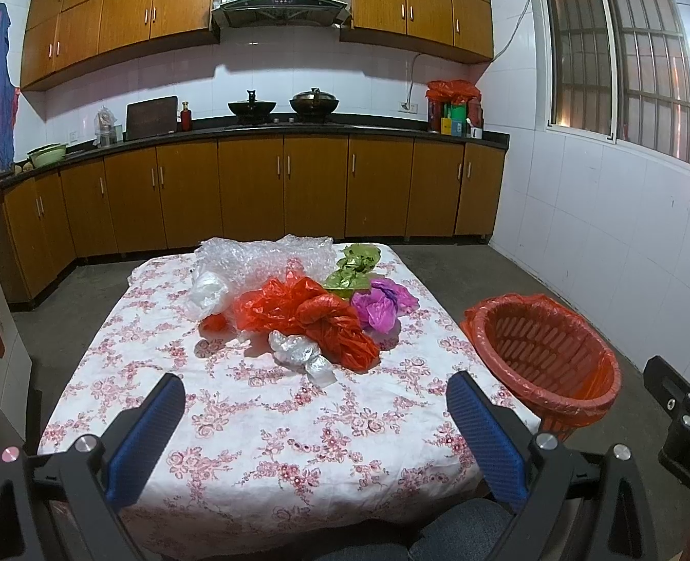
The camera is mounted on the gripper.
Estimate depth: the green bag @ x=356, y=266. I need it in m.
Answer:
0.470 m
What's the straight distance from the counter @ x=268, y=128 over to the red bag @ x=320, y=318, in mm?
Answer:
1563 mm
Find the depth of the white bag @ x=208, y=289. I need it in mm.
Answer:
375 mm
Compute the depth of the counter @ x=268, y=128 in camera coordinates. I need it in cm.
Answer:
158.3 cm
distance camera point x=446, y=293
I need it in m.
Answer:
1.580 m
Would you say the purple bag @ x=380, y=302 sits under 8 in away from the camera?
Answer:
no
